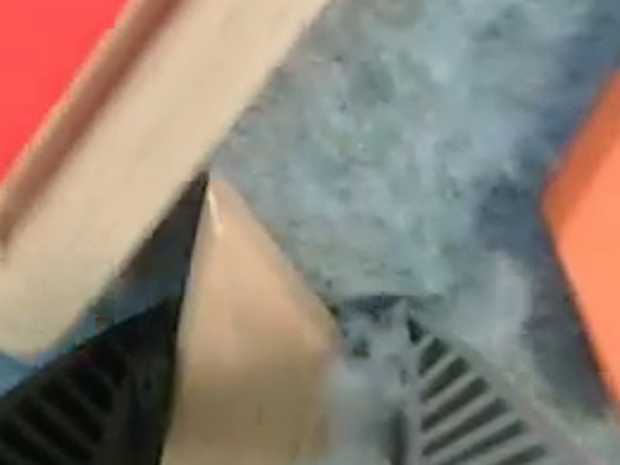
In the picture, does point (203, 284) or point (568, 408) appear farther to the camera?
point (568, 408)

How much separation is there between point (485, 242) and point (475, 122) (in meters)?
0.015

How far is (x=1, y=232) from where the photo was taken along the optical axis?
0.355 ft

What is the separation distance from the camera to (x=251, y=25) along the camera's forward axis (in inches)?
3.74

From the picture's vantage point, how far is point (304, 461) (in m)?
0.119

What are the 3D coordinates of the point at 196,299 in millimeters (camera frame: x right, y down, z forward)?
(-11, 7, 109)

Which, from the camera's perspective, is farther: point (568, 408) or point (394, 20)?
point (568, 408)

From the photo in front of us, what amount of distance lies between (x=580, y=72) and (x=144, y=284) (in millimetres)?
52

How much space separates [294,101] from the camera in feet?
0.355

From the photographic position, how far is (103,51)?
3.94 inches

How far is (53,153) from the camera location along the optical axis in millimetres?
105

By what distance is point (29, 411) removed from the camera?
0.344 ft

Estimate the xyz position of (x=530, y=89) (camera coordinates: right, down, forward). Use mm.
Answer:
(22, -14, 109)

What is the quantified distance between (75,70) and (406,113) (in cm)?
3.4

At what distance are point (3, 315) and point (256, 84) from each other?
37 mm

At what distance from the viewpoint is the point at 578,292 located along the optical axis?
0.368ft

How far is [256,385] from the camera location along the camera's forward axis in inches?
4.47

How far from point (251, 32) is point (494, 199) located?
35 millimetres

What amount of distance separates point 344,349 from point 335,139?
2.3 cm

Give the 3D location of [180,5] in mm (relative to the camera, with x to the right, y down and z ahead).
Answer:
(-11, -20, 94)
